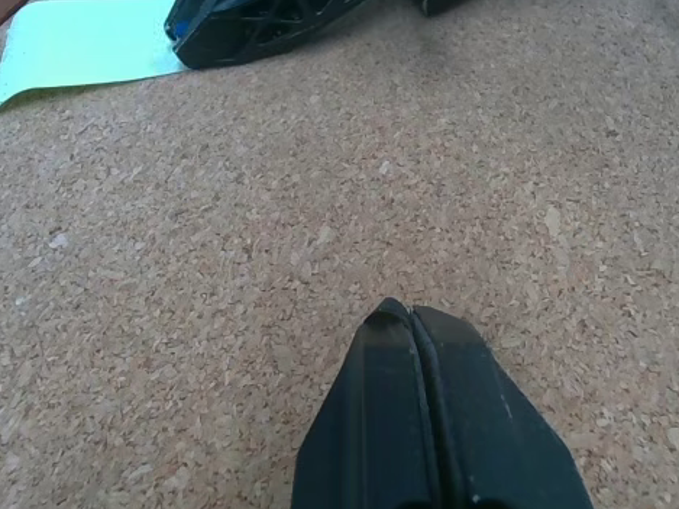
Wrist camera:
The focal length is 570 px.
Operator: Give the depth of the point at (x=270, y=251) relative to the camera. Tell me briefly.
Robot: Close to 12.3 cm.
Operator: Estimate the camera's range to the point at (x=411, y=270). Answer in a sentence.
Robot: I'd say 11.6 cm.
Operator: Give the 3D distance separating the point at (x=152, y=257) and the point at (x=342, y=287). Tell me briefly.
Robot: 4.3 cm
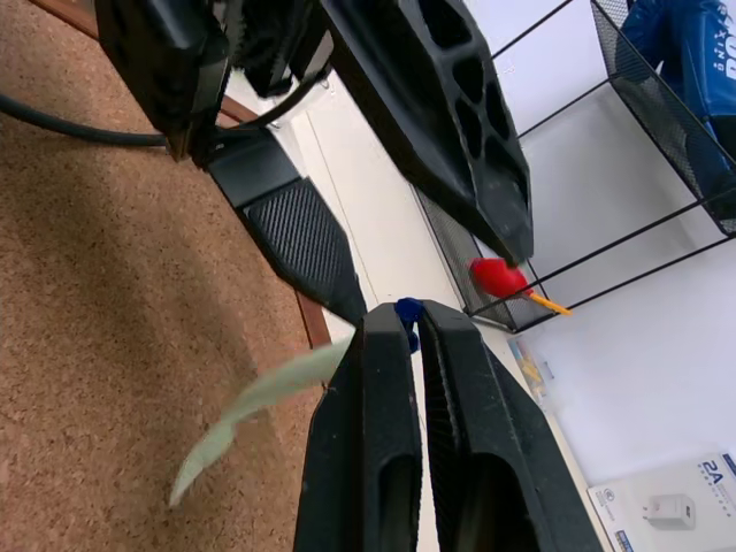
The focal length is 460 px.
Operator: Give the depth of the point at (x=255, y=434) relative to the camera. Tell me briefly.
Robot: Close to 18.2 cm.
Operator: Estimate the camera's range to the point at (x=466, y=362). Answer in a sentence.
Robot: I'd say 7.2 cm.
Operator: Give the 3D distance separating the point at (x=255, y=434) and the point at (x=596, y=304). Tell me briefly.
Robot: 56.7 cm
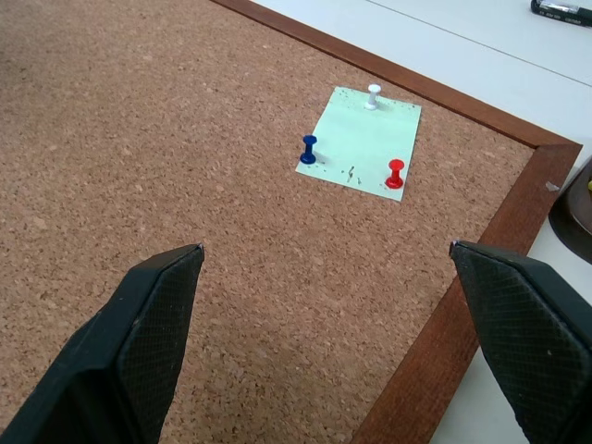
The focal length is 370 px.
Operator: Give the depth of the point at (x=528, y=180) relative to the camera. Tell me briefly.
Robot: Close to 16.9 cm.
Operator: Estimate the camera's range to the point at (x=31, y=339). Answer in a sentence.
Robot: I'd say 11.8 cm.
Operator: Give the 3D distance separating the point at (x=489, y=339) and the point at (x=302, y=167). Tell me briefly.
Robot: 10.9 cm
